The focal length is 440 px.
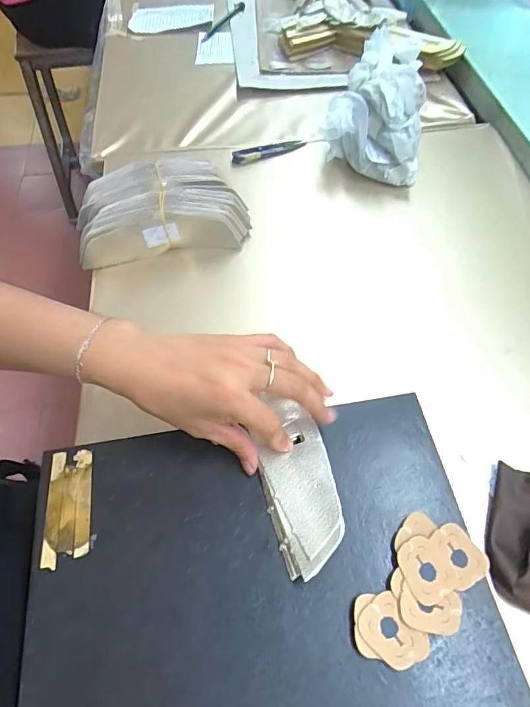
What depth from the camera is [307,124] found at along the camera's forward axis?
1.944 feet

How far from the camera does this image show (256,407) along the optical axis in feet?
0.924

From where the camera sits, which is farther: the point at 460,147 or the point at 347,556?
the point at 460,147

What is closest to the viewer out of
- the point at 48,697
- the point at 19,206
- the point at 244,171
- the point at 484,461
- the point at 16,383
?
the point at 48,697

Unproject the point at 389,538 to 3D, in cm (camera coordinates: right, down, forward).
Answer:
(8.9, 13.1, 31.0)

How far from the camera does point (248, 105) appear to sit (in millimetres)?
623

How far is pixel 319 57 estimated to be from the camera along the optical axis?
68.9 centimetres

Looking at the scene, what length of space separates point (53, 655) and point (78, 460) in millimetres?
125

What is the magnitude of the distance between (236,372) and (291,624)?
165 millimetres

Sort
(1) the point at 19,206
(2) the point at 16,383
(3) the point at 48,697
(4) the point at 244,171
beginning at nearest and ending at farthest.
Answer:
(3) the point at 48,697 < (4) the point at 244,171 < (2) the point at 16,383 < (1) the point at 19,206

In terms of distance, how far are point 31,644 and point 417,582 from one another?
0.251 meters

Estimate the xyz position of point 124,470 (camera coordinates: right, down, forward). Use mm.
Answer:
(-108, 91, 338)

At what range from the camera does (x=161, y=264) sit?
1.557 feet

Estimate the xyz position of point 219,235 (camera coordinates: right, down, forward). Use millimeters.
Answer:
(-48, -127, 468)

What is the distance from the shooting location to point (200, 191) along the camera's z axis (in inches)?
18.13

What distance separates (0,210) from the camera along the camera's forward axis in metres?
1.592

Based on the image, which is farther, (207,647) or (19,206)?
(19,206)

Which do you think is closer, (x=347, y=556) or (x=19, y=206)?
(x=347, y=556)

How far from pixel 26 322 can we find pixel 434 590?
0.331 metres

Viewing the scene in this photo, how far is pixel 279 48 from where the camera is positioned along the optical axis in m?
0.698

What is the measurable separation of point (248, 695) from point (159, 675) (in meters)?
0.056

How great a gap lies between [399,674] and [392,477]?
121 millimetres

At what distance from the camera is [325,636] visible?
27.8 centimetres
